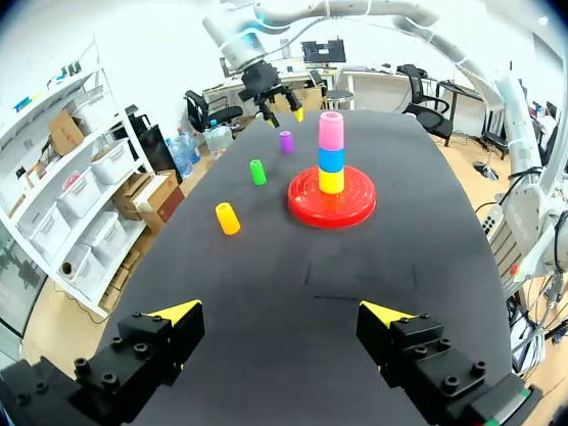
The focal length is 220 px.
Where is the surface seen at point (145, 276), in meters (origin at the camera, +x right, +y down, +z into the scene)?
(-0.278, 0.121, 0.352)

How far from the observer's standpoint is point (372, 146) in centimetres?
57.4

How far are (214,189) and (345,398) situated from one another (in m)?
0.53

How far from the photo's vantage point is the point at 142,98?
1713mm

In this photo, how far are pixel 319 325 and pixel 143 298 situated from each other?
314 millimetres

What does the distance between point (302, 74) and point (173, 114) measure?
1557 mm

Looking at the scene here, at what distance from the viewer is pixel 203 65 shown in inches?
90.87

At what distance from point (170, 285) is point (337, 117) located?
39.3 centimetres

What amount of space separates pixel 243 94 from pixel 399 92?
8.238 feet

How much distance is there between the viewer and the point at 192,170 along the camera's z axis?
2229mm

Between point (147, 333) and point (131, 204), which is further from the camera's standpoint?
point (131, 204)

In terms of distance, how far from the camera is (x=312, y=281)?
29.4cm

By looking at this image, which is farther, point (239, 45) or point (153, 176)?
point (153, 176)

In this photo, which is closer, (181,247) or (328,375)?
(328,375)

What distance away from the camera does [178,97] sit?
2.15m

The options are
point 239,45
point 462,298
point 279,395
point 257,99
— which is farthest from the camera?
point 257,99

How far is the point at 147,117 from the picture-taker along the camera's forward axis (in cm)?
177.1

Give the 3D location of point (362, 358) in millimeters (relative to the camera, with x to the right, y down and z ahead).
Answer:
(90, 168, 196)

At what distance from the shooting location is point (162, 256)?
387 mm

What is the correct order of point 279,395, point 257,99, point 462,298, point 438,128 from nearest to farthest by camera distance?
1. point 279,395
2. point 462,298
3. point 257,99
4. point 438,128

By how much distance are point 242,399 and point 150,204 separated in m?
1.40

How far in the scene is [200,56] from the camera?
2197mm

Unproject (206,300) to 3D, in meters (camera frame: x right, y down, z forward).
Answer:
(-0.120, 0.133, 0.297)
